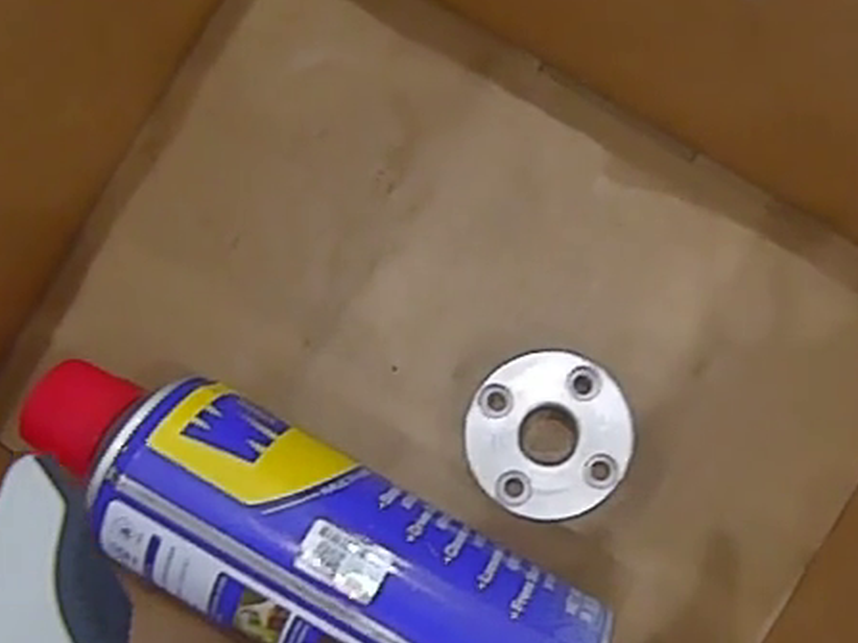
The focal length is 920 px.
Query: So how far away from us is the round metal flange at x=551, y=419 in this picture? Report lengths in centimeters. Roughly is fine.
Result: Approximately 32 cm
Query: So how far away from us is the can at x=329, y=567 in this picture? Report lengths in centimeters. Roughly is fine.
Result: Approximately 26 cm
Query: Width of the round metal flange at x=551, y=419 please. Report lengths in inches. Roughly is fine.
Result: Approximately 2 in
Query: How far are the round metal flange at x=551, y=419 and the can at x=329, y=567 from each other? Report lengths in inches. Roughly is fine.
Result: Approximately 4 in
